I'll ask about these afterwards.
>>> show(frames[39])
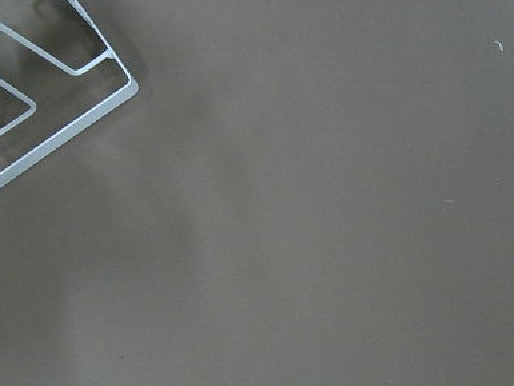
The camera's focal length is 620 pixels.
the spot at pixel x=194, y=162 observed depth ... 38.9 cm
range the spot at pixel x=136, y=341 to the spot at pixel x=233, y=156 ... 12.3 cm
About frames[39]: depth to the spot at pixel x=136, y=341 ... 37.3 cm
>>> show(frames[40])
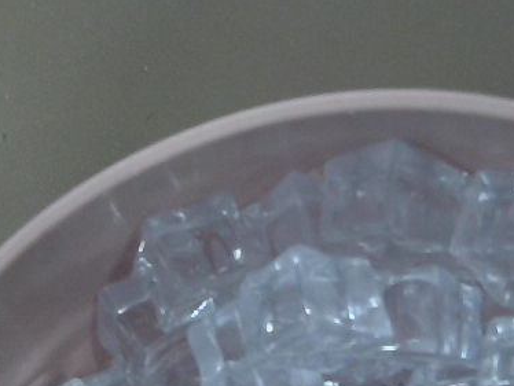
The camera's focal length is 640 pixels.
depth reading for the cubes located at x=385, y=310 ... 14.3 cm
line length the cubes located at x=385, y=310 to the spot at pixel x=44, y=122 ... 13.3 cm
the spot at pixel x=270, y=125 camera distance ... 11.4 cm
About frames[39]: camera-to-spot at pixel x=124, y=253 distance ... 38.4 cm
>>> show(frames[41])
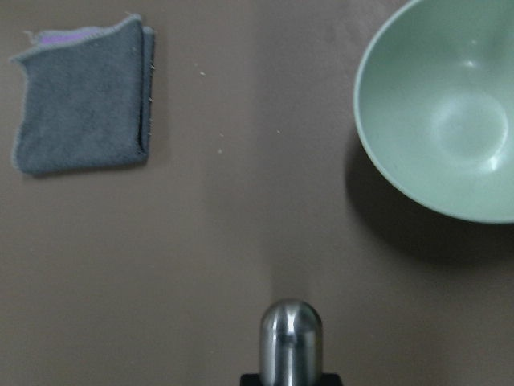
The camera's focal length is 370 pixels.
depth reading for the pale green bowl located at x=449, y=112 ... 23.9 cm
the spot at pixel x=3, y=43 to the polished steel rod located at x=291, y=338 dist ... 38.5 cm
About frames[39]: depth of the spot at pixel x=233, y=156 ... 38.6 cm
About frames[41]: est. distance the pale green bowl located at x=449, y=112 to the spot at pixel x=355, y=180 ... 7.3 cm
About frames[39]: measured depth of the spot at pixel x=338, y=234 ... 36.9 cm
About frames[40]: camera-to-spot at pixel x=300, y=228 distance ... 14.4 cm
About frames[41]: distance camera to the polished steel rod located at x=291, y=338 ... 18.7 cm
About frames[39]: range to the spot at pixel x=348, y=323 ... 35.8 cm
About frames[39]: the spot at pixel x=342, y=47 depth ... 39.0 cm
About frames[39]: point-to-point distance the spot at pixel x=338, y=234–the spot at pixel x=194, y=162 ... 10.0 cm
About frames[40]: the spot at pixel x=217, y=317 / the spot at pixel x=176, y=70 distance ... 9.6 cm
